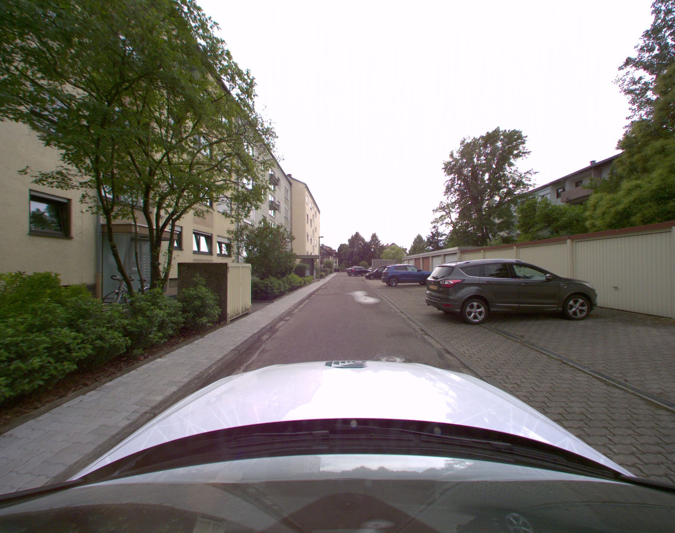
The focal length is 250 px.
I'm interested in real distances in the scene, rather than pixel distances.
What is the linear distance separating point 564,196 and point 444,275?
35.6 metres

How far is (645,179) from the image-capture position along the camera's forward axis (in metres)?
8.95

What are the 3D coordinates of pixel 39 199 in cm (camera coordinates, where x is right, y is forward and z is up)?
(-807, 673, 172)

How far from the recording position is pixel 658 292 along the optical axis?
6529 millimetres

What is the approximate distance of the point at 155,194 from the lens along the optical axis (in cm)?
452

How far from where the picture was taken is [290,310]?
877 cm

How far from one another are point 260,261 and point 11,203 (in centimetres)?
725

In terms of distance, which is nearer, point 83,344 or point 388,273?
point 83,344

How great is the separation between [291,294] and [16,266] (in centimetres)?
865

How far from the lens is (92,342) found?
3.10m

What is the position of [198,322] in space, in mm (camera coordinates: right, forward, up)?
(-3073, 5414, -1212)

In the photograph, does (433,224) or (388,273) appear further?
(433,224)

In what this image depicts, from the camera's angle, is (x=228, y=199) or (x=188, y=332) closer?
(x=188, y=332)

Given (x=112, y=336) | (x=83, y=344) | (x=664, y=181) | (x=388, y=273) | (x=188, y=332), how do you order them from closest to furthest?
(x=83, y=344)
(x=112, y=336)
(x=188, y=332)
(x=664, y=181)
(x=388, y=273)

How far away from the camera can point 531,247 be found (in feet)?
36.1

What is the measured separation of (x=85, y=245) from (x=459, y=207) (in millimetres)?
38839

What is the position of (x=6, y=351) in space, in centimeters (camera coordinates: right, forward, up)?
(-307, 231, -78)

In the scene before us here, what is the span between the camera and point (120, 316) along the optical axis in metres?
3.63

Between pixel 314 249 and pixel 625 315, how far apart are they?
41620 mm

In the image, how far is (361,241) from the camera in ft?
244

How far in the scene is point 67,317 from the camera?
2.87 m

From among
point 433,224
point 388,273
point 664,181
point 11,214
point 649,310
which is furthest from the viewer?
point 433,224

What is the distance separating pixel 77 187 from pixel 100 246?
380cm
